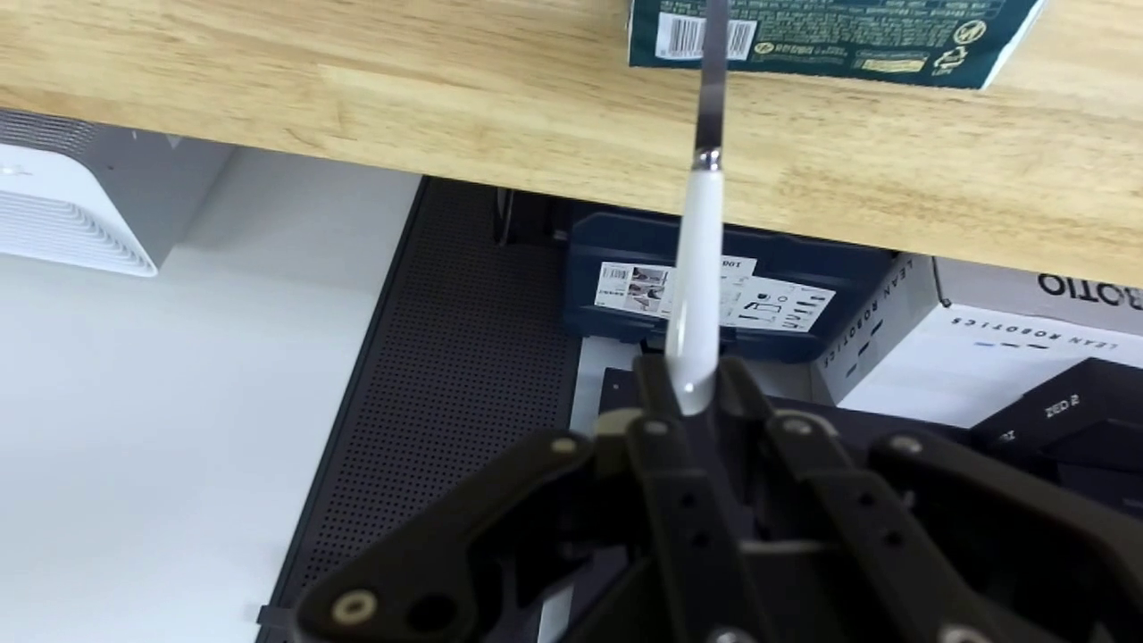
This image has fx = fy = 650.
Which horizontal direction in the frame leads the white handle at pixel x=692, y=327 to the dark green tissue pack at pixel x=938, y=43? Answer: right
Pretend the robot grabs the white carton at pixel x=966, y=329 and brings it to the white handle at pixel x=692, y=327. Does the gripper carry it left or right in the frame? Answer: left
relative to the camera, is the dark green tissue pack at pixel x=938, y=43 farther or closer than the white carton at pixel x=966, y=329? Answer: closer
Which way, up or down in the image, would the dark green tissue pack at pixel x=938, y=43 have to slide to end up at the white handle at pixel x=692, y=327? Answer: down
